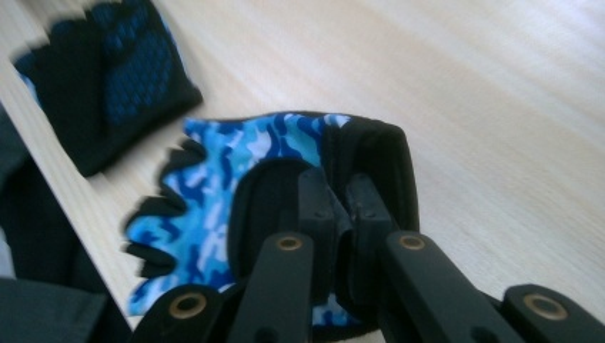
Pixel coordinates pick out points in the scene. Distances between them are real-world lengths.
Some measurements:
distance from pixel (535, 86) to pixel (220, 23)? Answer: Roughly 17cm in a straight line.
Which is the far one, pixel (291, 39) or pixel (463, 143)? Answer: Pixel (291, 39), I'd say.
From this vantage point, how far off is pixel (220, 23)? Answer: Maybe 18cm.
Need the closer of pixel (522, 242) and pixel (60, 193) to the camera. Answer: Pixel (522, 242) is nearer.
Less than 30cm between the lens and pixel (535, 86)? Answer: yes
